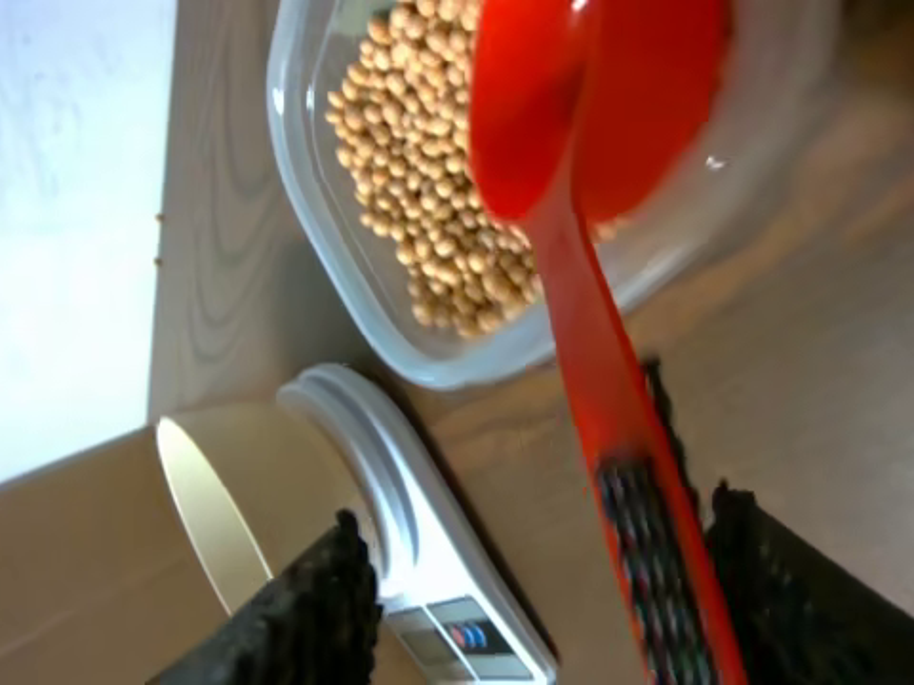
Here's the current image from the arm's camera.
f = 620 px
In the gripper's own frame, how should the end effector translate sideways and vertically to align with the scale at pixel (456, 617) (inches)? Shift 1.5 in to the left and 8.6 in down.
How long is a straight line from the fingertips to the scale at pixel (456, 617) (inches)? The fingertips are 11.2 in from the scale.
